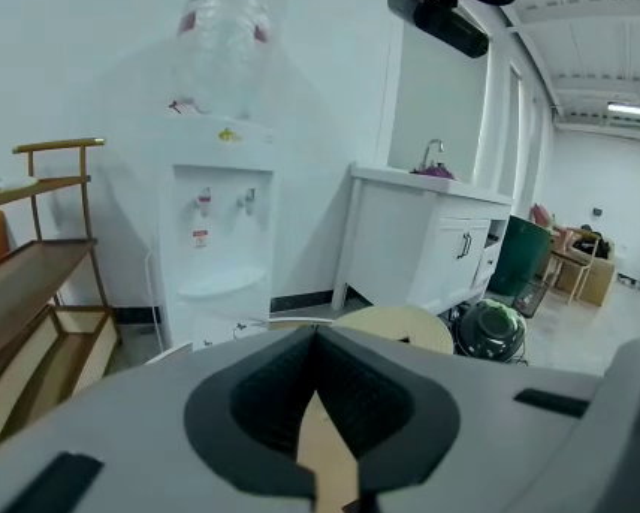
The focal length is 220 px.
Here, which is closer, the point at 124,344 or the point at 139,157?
the point at 139,157

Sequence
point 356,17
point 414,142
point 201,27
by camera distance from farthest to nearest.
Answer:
point 414,142 > point 356,17 > point 201,27

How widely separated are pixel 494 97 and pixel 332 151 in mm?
2067

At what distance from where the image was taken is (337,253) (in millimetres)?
1202

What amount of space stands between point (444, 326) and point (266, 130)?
54.0 centimetres

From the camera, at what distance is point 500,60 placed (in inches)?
54.58

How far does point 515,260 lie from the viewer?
4.865ft

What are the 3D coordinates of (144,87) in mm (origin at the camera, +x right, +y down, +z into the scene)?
(-631, -572, 525)

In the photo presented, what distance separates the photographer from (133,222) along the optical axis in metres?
0.713

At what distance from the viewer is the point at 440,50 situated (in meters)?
1.096

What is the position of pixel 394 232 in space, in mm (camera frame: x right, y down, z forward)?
(301, -92, 894)

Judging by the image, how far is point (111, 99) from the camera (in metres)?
0.487

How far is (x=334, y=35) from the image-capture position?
720mm

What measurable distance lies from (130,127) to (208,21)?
1.662 ft

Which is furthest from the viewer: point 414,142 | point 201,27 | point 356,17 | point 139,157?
point 414,142

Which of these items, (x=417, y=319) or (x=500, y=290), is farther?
(x=500, y=290)

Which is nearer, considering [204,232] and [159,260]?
[159,260]

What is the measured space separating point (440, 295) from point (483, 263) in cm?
43.3

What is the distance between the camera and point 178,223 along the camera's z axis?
1.418 ft

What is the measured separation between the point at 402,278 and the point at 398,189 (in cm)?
35.3

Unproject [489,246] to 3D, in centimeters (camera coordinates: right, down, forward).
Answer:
(98.4, -2.6, 115.2)

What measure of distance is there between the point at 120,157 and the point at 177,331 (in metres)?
0.653

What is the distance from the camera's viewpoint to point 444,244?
2.748 feet
